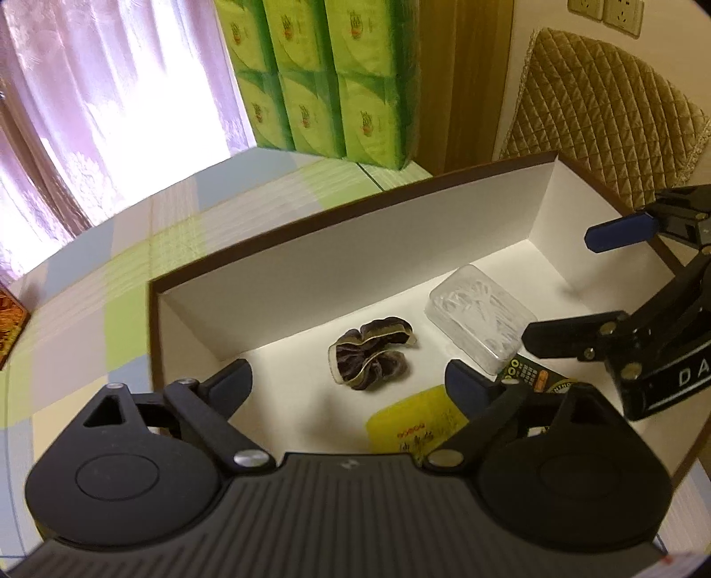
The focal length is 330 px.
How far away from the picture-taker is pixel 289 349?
26.8 cm

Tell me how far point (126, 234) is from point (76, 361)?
7.61 inches

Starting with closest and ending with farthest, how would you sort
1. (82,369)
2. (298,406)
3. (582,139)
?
(298,406) < (82,369) < (582,139)

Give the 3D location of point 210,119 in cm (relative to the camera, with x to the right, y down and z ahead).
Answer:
(-53.5, -63.3, 109.0)

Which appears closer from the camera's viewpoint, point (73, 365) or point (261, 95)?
point (73, 365)

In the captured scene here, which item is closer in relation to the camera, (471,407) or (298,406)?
(471,407)

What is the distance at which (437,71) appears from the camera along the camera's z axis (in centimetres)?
54.1

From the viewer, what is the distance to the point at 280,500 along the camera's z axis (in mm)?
48

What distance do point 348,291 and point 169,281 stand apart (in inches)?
5.26

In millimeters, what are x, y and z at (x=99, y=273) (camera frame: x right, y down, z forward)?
(-326, -13, 344)

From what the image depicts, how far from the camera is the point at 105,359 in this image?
0.886 ft

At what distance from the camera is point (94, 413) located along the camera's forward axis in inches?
2.61

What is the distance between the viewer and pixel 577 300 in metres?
0.269

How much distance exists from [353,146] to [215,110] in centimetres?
97.4

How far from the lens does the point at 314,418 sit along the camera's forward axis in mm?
232

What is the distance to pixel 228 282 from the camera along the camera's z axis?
20.1 centimetres

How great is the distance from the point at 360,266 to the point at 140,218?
0.354 m

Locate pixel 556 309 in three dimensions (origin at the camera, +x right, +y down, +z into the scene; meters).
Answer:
(0.195, 0.025, 0.266)

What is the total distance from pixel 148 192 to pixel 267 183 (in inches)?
42.97

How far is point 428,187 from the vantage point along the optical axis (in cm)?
21.0

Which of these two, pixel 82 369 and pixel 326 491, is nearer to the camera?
pixel 326 491

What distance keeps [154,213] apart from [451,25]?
61.7 cm

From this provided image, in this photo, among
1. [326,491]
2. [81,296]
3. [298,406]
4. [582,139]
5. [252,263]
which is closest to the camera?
[326,491]
